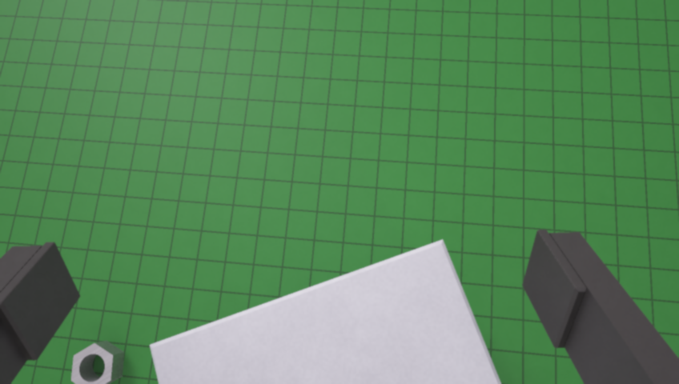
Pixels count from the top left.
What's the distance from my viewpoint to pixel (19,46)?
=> Approx. 0.211 metres
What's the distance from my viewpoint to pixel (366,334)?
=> Approx. 0.094 metres
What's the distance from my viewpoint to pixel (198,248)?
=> Approx. 0.185 metres
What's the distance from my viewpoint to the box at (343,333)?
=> Approx. 0.095 metres
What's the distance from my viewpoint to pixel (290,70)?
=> Approx. 0.199 metres
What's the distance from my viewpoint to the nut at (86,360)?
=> Approx. 0.174 metres
